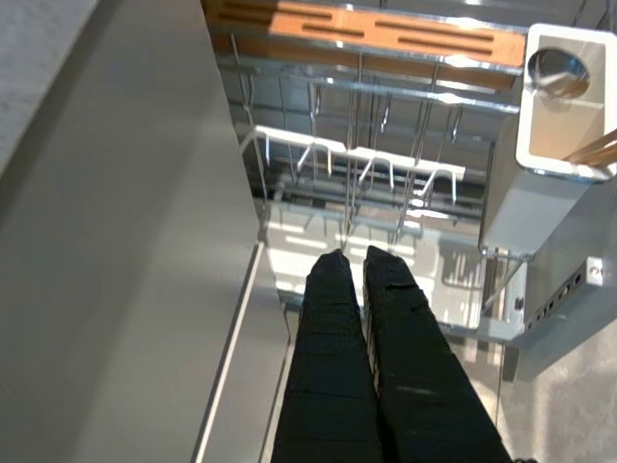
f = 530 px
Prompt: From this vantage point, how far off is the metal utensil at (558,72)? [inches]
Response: 17.3 inches

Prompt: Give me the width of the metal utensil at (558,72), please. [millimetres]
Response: 53 millimetres

